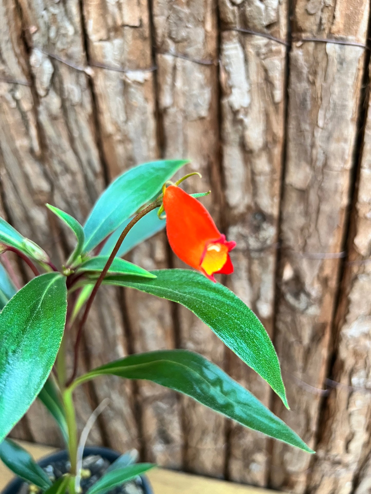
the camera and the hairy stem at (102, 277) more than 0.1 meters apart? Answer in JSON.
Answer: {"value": true}
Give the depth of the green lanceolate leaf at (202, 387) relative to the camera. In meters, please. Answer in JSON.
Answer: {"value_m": 0.197}
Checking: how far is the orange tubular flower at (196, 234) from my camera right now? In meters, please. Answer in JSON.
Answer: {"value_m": 0.167}
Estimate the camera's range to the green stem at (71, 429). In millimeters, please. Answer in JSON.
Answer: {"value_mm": 228}
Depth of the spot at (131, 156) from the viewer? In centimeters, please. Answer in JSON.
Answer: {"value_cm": 24.7}
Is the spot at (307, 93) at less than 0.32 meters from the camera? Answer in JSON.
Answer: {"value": true}
